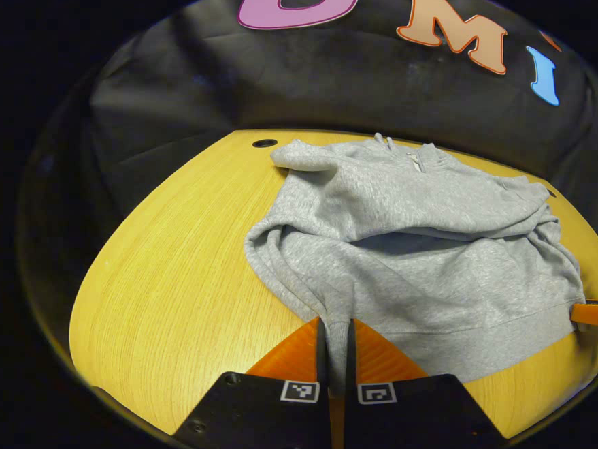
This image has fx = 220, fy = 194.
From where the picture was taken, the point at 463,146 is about 0.438 m away.
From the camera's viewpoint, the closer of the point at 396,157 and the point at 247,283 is the point at 247,283.
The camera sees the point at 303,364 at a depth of 0.082 m.
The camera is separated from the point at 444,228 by 0.159 m.
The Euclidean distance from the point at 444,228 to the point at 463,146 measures 0.493 m.
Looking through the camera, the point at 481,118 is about 0.355 m away.
